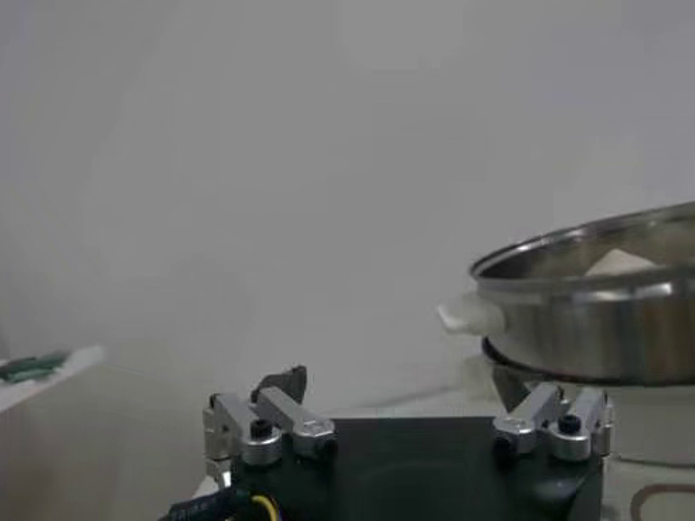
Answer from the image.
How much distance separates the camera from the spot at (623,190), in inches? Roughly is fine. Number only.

26

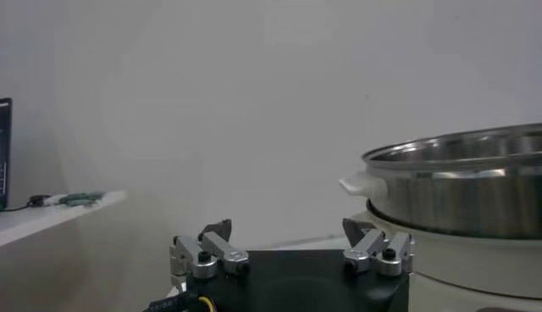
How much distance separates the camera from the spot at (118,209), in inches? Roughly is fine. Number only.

28

